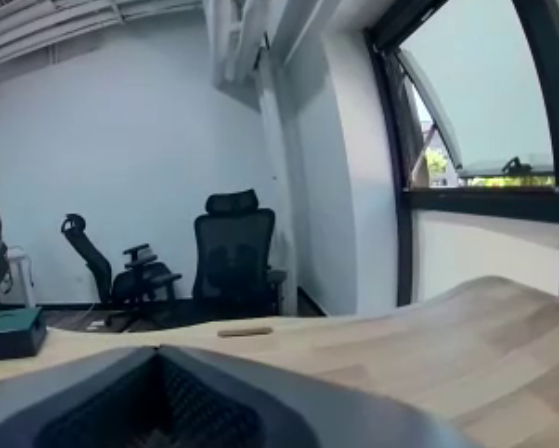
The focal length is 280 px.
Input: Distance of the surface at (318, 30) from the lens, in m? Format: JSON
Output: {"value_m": 1.373}
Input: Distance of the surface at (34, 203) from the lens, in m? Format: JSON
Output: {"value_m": 1.884}
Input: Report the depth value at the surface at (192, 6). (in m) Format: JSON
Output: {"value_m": 1.912}
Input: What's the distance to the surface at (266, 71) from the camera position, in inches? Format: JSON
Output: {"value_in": 73.2}
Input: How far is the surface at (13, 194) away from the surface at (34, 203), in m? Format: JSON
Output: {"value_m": 0.271}
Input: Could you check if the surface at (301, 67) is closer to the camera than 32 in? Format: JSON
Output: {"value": false}
